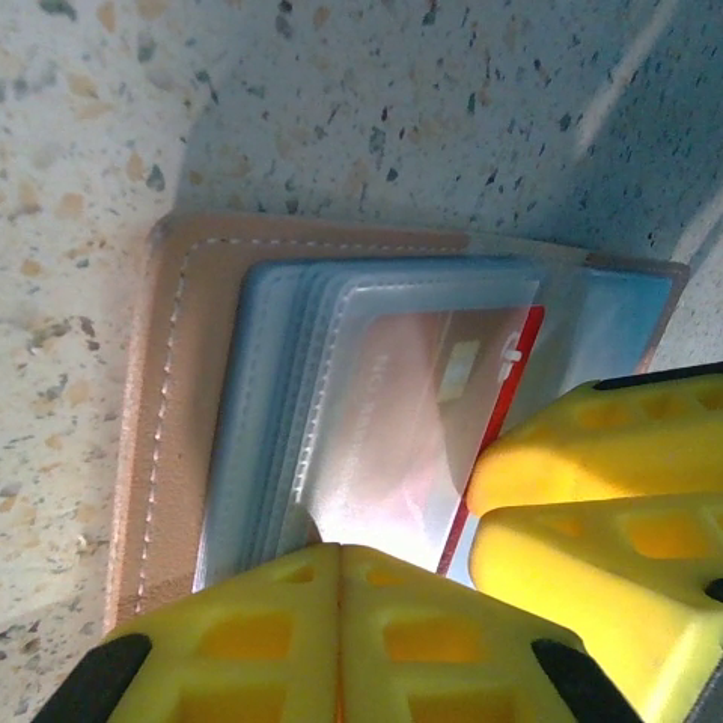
Prompt: the card holder at 151,437 relative to the jaws, all three axes please
[centimeters] No need to be exact. Write numbers in words.
Response: Left two centimetres, up three centimetres, back one centimetre

